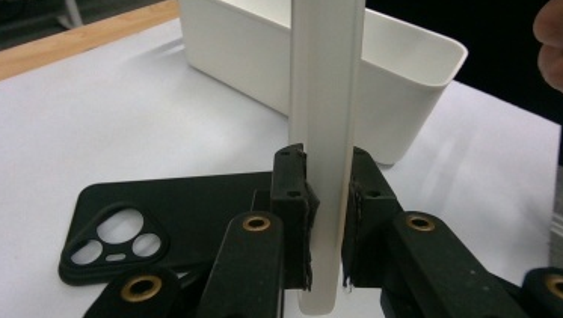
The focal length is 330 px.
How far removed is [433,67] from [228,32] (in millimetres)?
199

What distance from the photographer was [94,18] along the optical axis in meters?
1.732

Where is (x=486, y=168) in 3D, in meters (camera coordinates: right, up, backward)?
(0.205, -0.009, -0.321)

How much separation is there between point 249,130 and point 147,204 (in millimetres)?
122

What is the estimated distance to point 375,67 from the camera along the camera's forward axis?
0.244 metres

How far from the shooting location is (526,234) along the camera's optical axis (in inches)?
10.60

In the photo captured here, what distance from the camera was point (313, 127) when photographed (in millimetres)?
72

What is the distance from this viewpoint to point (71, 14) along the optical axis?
1533 millimetres

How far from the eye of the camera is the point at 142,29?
1.530 feet

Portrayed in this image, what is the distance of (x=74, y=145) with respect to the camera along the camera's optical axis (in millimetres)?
282

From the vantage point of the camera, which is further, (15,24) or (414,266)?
(15,24)

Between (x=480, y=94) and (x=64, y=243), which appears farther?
(x=480, y=94)

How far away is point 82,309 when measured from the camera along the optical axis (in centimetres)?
19.2

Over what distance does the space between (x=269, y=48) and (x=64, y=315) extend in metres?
0.245

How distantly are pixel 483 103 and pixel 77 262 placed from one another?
45.2 centimetres

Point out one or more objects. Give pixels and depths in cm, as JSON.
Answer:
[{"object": "black phone case", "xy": [157, 214], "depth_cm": 23.1}, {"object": "long white tray", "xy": [391, 79], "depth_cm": 24.1}]

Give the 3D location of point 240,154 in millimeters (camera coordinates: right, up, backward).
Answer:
(-36, 4, -295)

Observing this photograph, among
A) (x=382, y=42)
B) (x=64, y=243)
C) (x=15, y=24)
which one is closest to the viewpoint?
(x=64, y=243)
